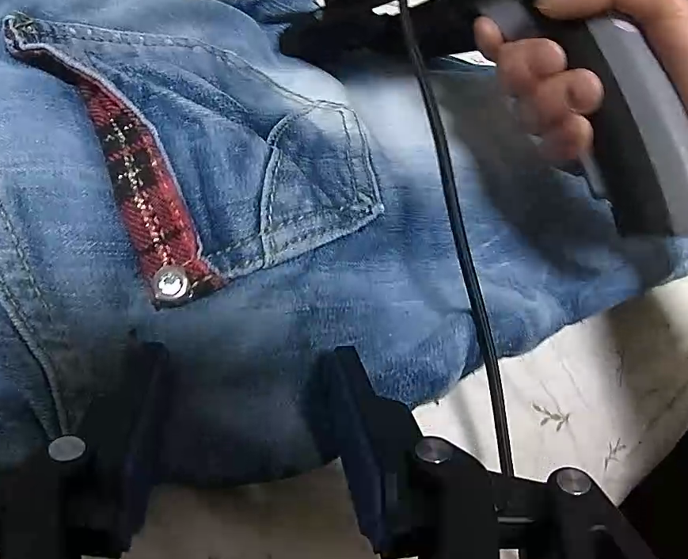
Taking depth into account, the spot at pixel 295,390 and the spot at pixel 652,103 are 14.4 cm apart.
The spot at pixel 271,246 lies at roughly 13.0 cm from the camera.
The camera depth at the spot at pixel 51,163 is 10.6 cm.
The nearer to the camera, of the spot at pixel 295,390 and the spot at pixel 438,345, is the spot at pixel 295,390.
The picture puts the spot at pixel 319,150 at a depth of 16.8 cm.
